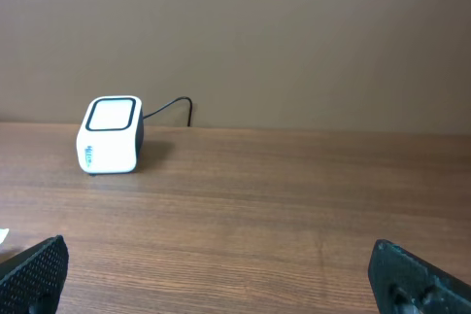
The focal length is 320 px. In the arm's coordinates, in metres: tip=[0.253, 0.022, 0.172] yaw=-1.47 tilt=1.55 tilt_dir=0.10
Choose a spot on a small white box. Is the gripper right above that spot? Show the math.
Small white box: at (110, 137)
Where the gripper would land: below the picture
Offset right in the picture ≈ -0.166 m
Offset up in the picture ≈ 0.354 m
Picture right, in the arm's axes = (cos(yaw), sin(yaw)) = (cos(-1.47), sin(-1.47)) = (0.101, -0.995)
Picture up, in the arm's axes = (-sin(yaw), cos(yaw)) = (0.995, 0.101)
Move = offset right × picture right + offset up × picture up = -0.166 × (0.101, -0.995) + 0.354 × (0.995, 0.101) = (0.335, 0.201) m
New position = tip + move = (0.253, 0.022) + (0.335, 0.201) = (0.588, 0.223) m
Length of the move = √(0.335² + 0.201²) = 0.391 m
Lined up (within 0.02 m)? 0.391 ≥ 0.02, so no
